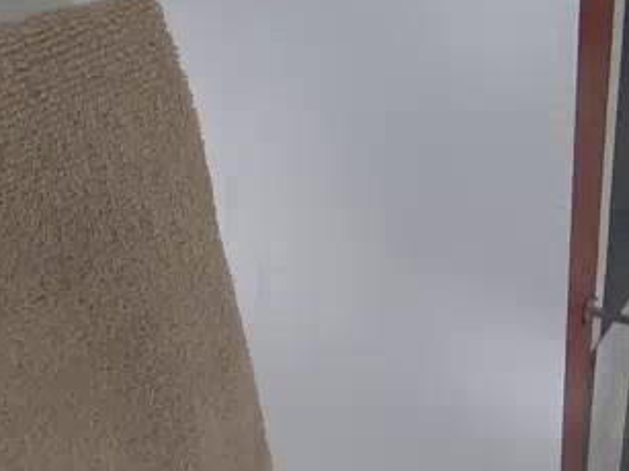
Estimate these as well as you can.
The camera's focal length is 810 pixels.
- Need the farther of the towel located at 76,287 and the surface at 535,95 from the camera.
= surface at 535,95
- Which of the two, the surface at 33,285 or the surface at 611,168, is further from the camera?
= surface at 611,168
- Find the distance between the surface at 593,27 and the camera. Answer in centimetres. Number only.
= 290
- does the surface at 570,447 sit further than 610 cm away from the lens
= No.
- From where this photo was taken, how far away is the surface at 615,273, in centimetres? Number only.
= 383
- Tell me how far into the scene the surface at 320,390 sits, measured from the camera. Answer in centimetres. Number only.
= 38
